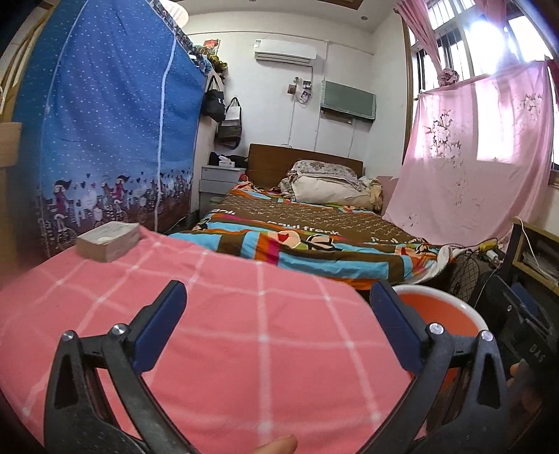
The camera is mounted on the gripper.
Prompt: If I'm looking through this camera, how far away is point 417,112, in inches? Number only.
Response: 55.7

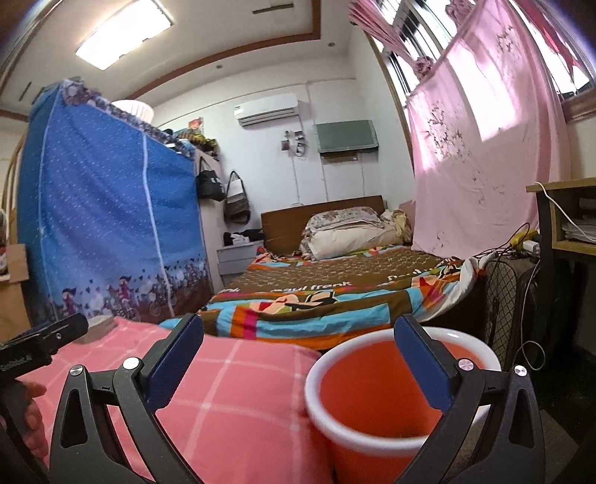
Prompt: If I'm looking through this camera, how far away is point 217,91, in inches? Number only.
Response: 103.1

